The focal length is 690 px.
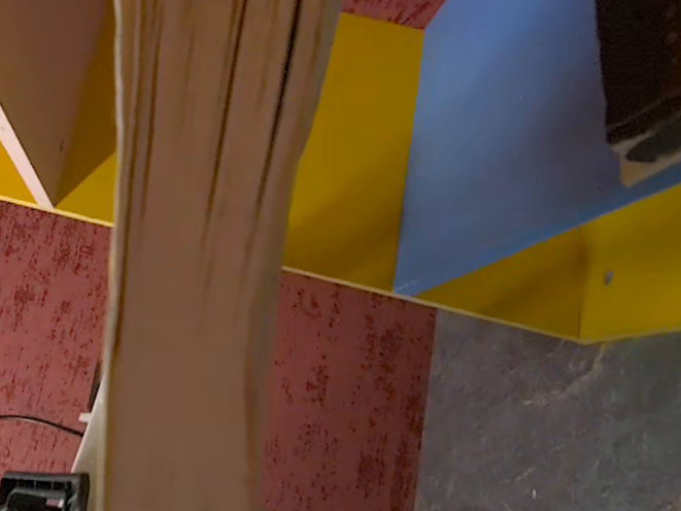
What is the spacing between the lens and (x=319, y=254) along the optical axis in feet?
1.689

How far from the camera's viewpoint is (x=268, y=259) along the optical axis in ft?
0.260

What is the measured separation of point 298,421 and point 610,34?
2.151ft

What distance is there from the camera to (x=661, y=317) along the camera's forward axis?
18.71 inches

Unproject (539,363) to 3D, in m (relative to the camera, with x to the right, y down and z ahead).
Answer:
(0.147, 0.076, 0.622)

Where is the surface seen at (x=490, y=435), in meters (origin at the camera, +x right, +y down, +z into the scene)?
(0.119, 0.141, 0.675)

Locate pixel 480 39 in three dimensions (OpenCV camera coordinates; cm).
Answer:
(8.1, -12.5, 44.7)

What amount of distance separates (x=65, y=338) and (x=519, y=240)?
59.8cm

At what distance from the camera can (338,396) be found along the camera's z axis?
864 mm

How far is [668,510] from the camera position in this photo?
1.517 ft

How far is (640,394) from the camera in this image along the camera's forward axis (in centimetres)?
50.2

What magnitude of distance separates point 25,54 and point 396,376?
64.6cm

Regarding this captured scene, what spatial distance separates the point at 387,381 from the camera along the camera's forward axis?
0.881 metres

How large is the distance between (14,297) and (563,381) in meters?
0.577

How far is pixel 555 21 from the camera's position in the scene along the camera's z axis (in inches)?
13.93

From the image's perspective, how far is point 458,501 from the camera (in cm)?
71.1

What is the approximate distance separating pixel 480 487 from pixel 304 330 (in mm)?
268
